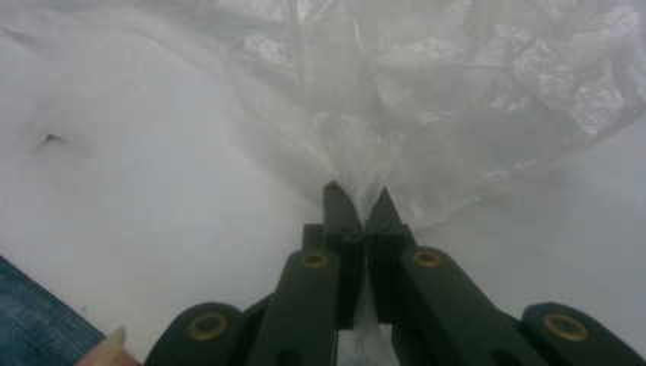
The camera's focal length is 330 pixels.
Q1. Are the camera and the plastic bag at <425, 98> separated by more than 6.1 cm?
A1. Yes

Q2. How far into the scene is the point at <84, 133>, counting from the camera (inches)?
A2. 6 in

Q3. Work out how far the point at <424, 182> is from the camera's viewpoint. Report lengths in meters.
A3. 0.12 m

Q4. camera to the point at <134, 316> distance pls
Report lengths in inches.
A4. 5 in

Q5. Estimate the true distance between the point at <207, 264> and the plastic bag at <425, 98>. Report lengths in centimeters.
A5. 11 cm

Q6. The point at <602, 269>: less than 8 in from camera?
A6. Yes

